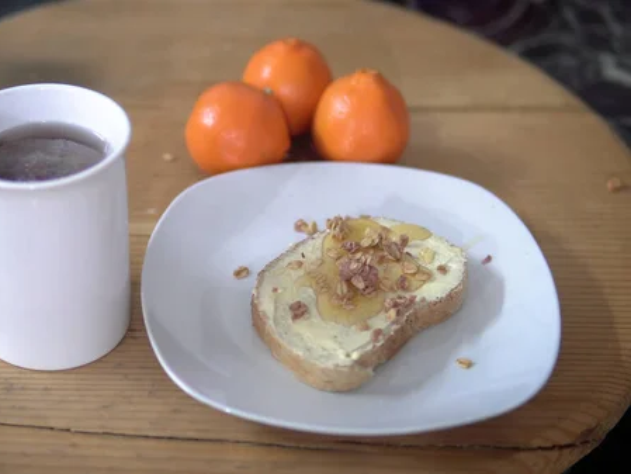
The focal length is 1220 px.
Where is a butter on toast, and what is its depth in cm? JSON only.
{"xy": [356, 298], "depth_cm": 62.0}
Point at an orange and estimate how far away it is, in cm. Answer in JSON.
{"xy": [236, 128], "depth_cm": 71.0}
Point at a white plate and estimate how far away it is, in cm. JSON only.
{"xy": [398, 386], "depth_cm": 59.9}
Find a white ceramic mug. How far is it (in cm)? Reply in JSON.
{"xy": [33, 234], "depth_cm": 56.3}
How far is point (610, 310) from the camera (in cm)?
65.2
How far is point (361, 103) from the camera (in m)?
0.71
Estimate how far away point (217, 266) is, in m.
0.67
